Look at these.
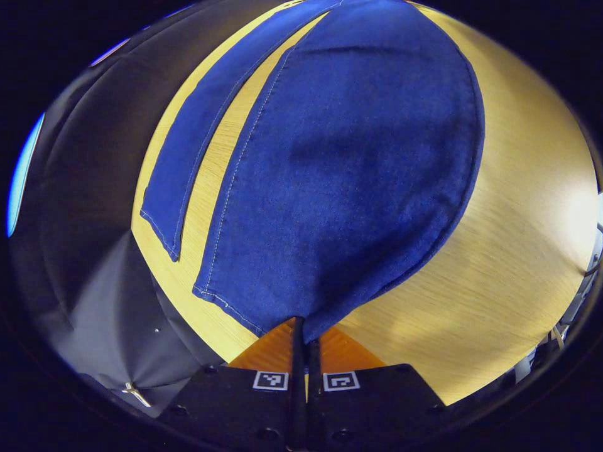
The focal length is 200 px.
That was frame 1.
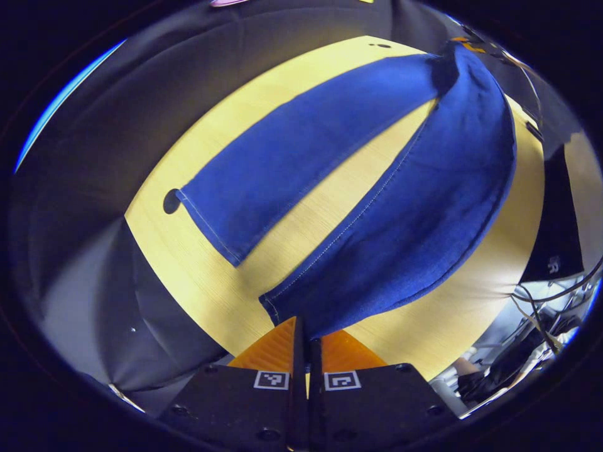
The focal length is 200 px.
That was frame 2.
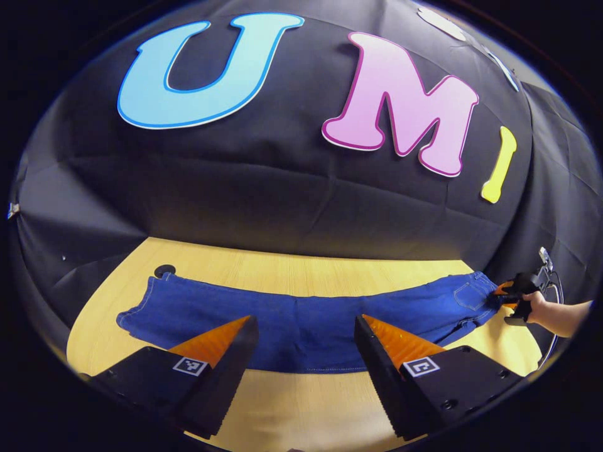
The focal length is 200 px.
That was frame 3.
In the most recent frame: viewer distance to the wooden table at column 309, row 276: 0.454 m
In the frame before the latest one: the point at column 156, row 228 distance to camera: 0.345 m
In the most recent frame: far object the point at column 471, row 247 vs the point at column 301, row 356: the point at column 471, row 247
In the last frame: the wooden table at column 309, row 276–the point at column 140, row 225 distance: 0.469 m
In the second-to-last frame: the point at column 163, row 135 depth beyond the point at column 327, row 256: 0.050 m
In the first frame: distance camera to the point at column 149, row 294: 0.464 m
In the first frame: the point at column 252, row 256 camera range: 0.171 m
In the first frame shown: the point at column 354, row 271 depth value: 0.121 m
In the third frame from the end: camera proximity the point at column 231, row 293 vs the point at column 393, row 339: the point at column 393, row 339
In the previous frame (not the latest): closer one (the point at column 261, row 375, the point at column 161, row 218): the point at column 261, row 375
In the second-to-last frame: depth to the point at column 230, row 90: 0.365 m
